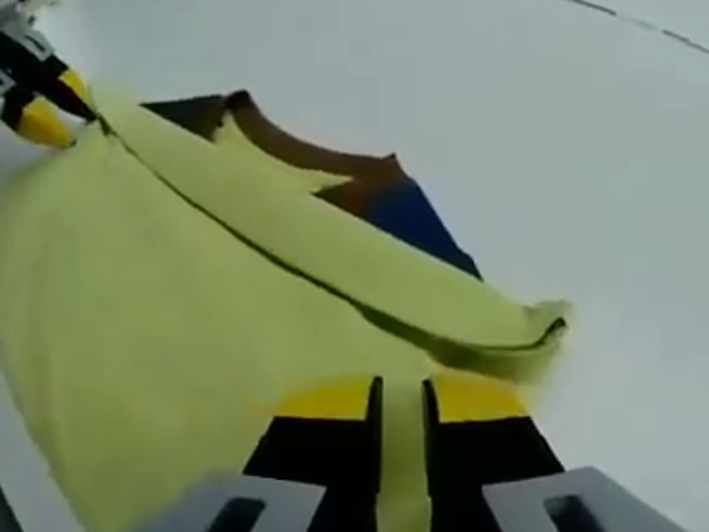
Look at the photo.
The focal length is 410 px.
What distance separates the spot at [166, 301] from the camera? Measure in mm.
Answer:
167 mm.
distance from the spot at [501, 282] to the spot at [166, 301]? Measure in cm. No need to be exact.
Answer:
14 cm.
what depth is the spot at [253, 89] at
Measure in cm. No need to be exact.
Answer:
26 cm.
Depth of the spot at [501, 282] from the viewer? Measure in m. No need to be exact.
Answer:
0.15 m.
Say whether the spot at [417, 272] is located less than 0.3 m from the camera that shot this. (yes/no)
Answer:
Yes.
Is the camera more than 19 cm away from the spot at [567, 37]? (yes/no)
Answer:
Yes.
